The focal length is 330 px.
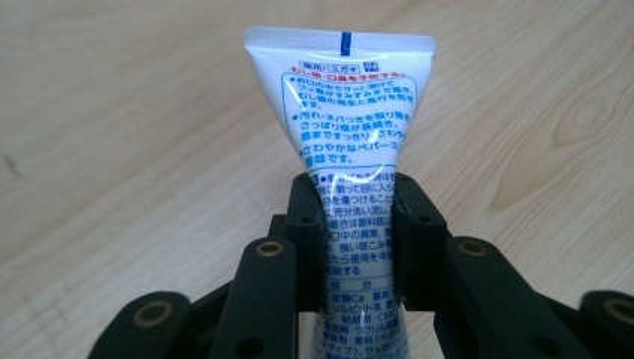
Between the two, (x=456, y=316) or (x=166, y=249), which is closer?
(x=456, y=316)

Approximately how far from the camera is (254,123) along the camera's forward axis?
0.176m

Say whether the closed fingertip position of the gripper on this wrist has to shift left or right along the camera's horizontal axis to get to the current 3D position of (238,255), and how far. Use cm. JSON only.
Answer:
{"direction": "left", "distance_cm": 4.8}

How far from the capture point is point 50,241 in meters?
0.154

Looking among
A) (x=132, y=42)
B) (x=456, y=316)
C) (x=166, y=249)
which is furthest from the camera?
(x=132, y=42)

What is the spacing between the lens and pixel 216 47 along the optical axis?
7.31 inches

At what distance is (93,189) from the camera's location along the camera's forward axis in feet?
0.530

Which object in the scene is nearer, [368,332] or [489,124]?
[368,332]

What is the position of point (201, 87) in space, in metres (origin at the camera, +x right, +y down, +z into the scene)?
(-0.064, -0.051, 0.179)

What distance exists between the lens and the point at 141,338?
0.171ft

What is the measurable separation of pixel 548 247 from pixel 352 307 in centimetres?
14.1

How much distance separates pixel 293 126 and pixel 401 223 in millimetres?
40

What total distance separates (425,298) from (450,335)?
0.013m

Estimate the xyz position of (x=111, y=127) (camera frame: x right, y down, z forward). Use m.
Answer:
(-0.108, -0.027, 0.170)

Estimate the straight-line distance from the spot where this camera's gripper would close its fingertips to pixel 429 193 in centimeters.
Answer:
7.7

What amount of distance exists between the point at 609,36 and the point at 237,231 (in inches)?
10.12

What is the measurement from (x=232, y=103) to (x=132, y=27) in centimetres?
7.6

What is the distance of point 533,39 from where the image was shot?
0.659 feet

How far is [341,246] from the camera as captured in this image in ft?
0.280

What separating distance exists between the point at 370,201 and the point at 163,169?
0.401 feet

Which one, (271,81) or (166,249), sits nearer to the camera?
(271,81)

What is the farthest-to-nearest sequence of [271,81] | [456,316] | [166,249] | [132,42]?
[132,42] → [166,249] → [271,81] → [456,316]

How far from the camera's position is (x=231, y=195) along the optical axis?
0.165 metres

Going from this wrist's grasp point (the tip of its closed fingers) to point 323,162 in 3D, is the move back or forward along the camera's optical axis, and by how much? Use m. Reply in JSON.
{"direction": "back", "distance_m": 0.024}

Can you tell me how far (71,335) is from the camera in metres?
0.145

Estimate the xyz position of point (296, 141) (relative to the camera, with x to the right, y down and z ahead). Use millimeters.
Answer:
(-6, -11, 92)

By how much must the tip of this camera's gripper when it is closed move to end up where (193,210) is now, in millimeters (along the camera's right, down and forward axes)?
(-71, 8, 49)
